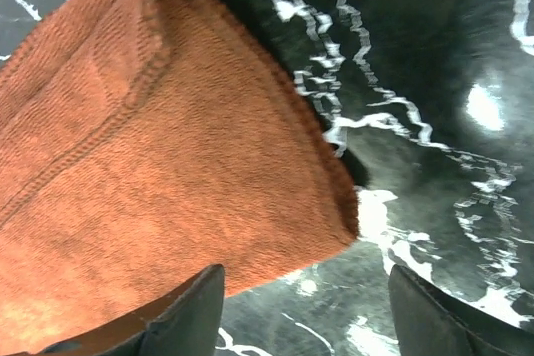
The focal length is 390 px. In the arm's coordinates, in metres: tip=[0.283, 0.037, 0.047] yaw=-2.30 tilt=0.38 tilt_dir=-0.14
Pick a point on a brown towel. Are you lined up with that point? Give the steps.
Brown towel: pixel (156, 153)
Spot straight below the gripper: (316, 242)
Error right in the picture: about -0.075 m
Error up in the picture: about 0.030 m
Picture right, in the arm's axes = (cos(yaw), sin(yaw)) = (cos(-2.30), sin(-2.30)) = (-0.666, -0.746)
Picture up, in the arm's axes = (-sin(yaw), cos(yaw)) = (0.746, -0.666)
Move = error right * picture right + error up * picture up = -0.075 * (-0.666, -0.746) + 0.030 * (0.746, -0.666) = (0.072, 0.036) m
Goal = tip + move = (0.283, 0.037) + (0.072, 0.036) = (0.355, 0.073) m
Distance to move = sqrt(0.072^2 + 0.036^2) = 0.080 m
Lined up (within 0.02 m)? 0.080 >= 0.02, so no
